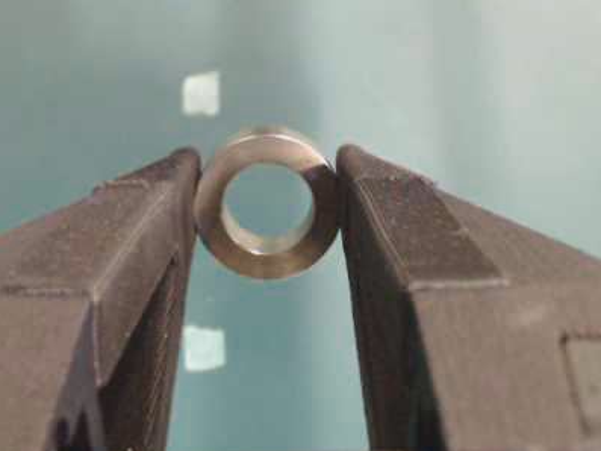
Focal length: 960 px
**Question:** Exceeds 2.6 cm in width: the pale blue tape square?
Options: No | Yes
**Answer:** No

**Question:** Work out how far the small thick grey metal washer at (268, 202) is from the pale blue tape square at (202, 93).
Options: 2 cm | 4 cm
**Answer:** 4 cm

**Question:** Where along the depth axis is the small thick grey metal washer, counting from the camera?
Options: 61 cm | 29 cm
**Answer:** 29 cm

